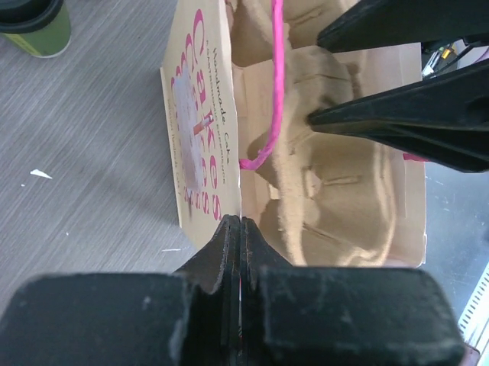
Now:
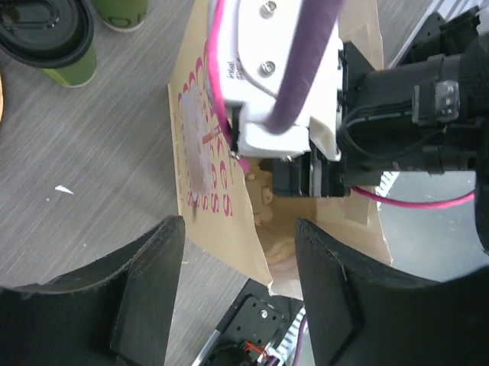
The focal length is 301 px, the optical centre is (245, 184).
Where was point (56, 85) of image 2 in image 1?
[25, 54]
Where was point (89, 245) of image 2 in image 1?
[72, 233]
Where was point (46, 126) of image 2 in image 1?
[16, 103]
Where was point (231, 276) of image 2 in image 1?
hidden
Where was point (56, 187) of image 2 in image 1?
[32, 172]
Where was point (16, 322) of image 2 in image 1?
on the gripper
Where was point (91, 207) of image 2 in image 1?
[72, 192]
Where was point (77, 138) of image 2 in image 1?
[53, 116]
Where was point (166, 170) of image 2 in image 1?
[154, 151]
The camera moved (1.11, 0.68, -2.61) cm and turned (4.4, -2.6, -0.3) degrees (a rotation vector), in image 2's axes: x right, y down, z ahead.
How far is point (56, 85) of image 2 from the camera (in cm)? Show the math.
In image 1: (25, 54)
Lens distortion: small
With the camera's turn undone = (25, 54) rotated by (-4.4, 2.6, 0.3) degrees = (52, 83)
Parallax in x = 52 - 56 = -4 px, too small to triangulate
Depth ≈ 37.8 cm
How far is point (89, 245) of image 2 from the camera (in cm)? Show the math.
In image 1: (72, 233)
Lens distortion: small
With the camera's turn undone = (72, 233) rotated by (-4.4, 2.6, 0.3) degrees = (87, 255)
Parallax in y = 255 - 245 = 10 px
Pixels from centre = 255 - 184 = 71 px
Depth = (focal length · move down - pixels from centre · move ahead) / parallax = (301 · 0.68 - 71 · (-2.61)) / 10 = (204.68 - (-185.31)) / 10 = 389.99 / 10 = 39.0 cm
